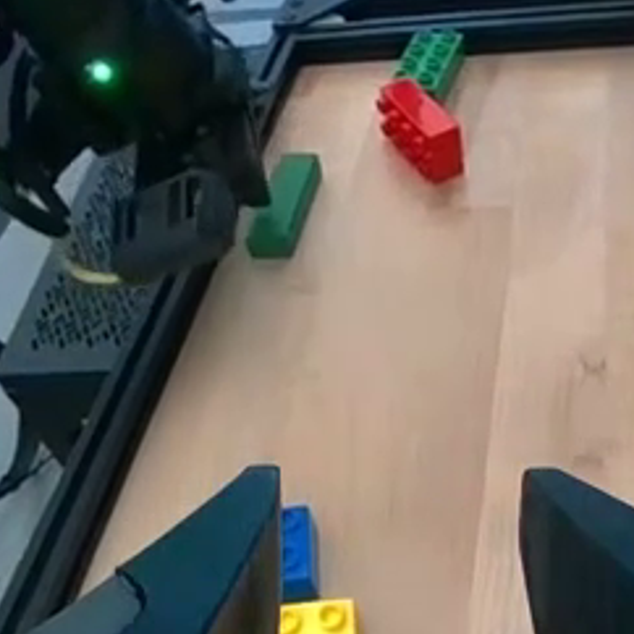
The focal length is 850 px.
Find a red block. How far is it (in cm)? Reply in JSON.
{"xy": [423, 134], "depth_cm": 46.3}
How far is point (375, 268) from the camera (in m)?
0.442
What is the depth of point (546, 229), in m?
0.437
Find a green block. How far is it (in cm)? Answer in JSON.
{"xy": [279, 226], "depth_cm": 45.8}
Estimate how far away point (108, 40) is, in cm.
33.5
